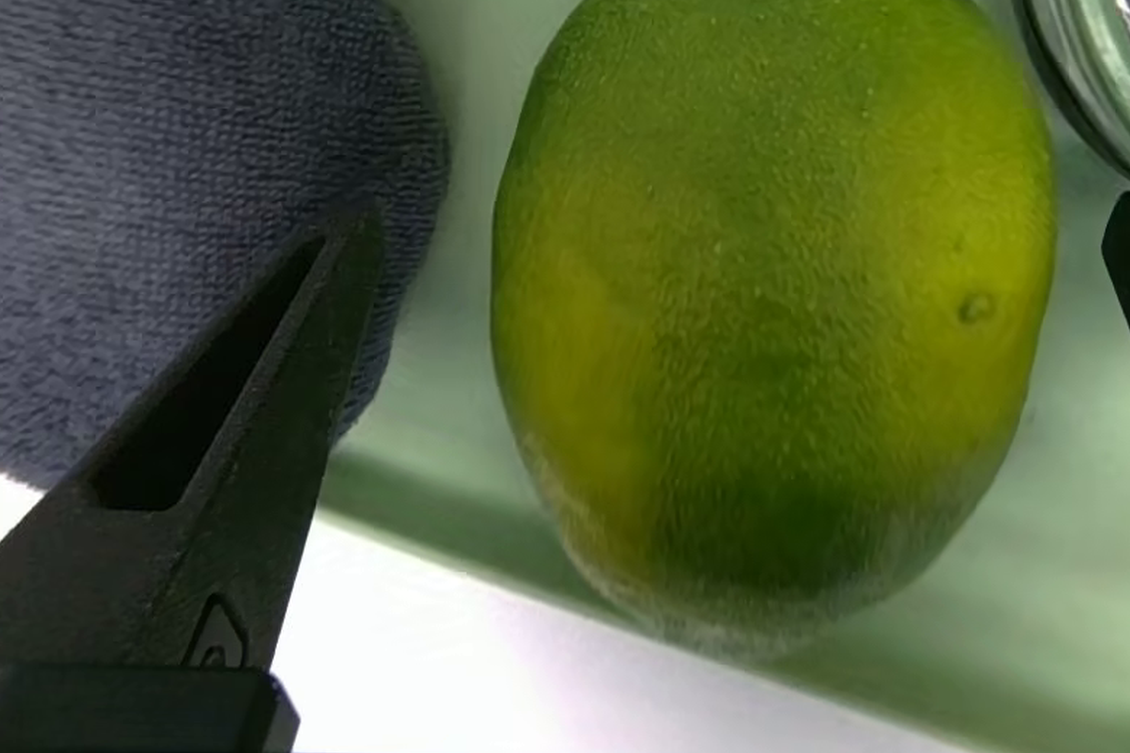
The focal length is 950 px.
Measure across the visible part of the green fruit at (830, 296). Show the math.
Real size ≈ 5.7 cm
Endpoints: (496, 213), (1034, 347)
Apparent size = sqrt((1034 - 496)^2 + (347 - 213)^2) = 554 px
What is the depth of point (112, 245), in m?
0.11
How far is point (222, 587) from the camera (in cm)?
8.1
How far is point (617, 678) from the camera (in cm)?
16.9
